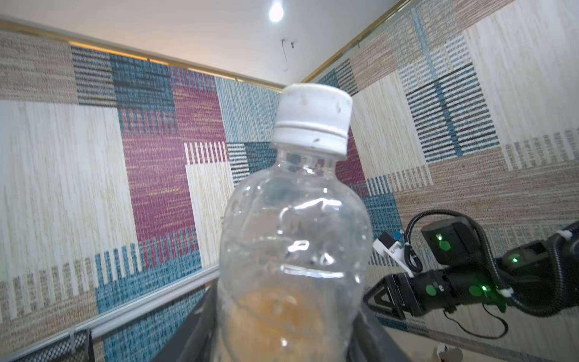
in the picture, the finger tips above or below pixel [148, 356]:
Above.
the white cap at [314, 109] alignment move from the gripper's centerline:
Right 14 mm / up 74 mm.
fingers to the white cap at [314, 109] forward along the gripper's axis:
14 mm.
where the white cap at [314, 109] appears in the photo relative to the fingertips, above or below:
Above.
